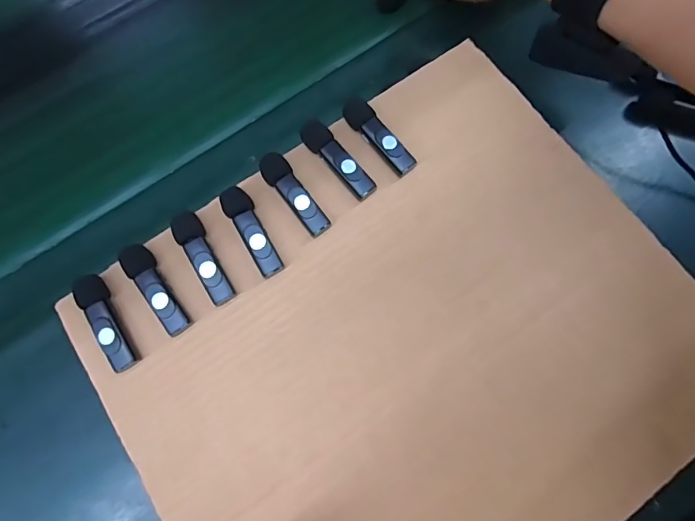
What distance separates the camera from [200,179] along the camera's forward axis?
1.193 ft

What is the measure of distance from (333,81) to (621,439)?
0.328m

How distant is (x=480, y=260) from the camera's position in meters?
0.301

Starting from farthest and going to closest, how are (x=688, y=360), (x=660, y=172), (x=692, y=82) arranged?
(x=660, y=172)
(x=688, y=360)
(x=692, y=82)

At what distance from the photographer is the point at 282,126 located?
1.213ft

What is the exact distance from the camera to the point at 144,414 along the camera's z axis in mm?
283

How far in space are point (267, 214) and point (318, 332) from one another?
8.5 cm

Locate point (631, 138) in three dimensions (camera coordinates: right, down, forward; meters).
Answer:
(0.235, -0.102, 0.376)

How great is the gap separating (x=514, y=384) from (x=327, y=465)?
0.396 ft

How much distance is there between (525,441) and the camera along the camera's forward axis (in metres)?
0.272

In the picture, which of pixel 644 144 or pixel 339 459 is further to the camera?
pixel 644 144

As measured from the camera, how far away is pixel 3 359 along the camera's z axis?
33.8cm

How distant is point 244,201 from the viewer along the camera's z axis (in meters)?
0.300

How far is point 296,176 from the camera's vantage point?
0.308 m

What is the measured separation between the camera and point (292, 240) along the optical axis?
304 mm

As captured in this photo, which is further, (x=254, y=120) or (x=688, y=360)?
(x=254, y=120)

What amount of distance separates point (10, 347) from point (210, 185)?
19.0 cm

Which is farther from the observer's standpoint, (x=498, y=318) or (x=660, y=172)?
(x=660, y=172)

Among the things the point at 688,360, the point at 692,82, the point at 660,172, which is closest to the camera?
the point at 692,82

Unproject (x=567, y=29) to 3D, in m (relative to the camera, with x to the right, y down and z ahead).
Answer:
(0.155, -0.163, 0.312)

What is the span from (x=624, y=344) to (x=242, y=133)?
1.038 ft

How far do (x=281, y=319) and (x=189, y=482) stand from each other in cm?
10.6

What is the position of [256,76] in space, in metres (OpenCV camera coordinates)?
(-0.085, -0.173, 0.408)
